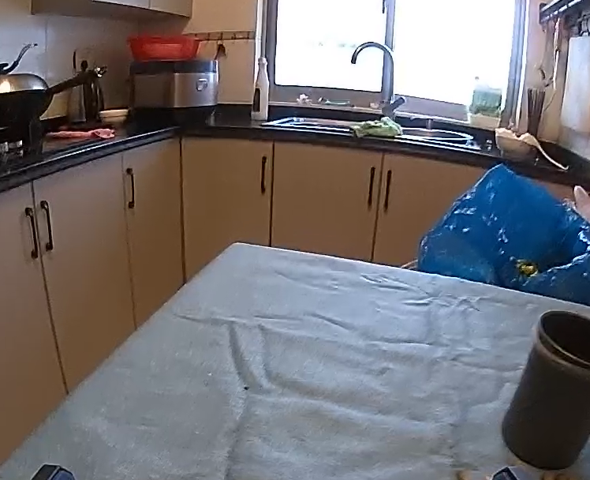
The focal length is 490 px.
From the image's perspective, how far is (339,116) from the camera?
207.2 centimetres

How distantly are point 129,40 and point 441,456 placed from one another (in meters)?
2.08

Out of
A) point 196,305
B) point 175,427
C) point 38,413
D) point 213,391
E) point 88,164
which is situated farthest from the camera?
point 88,164

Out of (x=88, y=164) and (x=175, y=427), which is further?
(x=88, y=164)

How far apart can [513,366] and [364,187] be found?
1184 millimetres

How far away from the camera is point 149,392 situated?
0.37 metres

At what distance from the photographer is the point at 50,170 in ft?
3.54

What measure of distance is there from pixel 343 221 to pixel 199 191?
53.6cm

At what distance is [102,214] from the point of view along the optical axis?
4.333 feet

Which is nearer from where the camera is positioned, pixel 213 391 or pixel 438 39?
pixel 213 391

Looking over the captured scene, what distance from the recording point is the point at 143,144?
147.4 centimetres

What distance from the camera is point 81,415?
0.33m

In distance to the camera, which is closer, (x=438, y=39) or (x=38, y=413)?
(x=38, y=413)

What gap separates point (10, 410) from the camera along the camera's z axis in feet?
3.22

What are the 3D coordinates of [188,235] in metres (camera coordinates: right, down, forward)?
(-0.405, -0.022, 1.825)

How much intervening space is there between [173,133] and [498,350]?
1423mm

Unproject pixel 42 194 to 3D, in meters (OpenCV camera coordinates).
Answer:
(-0.604, -0.131, 1.063)

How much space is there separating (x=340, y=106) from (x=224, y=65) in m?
0.56

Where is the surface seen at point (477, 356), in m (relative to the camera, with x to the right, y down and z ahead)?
(0.187, 0.113, 0.460)

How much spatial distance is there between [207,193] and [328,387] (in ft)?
4.69

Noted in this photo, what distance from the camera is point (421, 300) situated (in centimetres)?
57.2

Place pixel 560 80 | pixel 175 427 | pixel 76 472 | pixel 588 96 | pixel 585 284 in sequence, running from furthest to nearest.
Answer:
pixel 560 80, pixel 588 96, pixel 585 284, pixel 175 427, pixel 76 472

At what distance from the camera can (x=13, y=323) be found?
39.24 inches
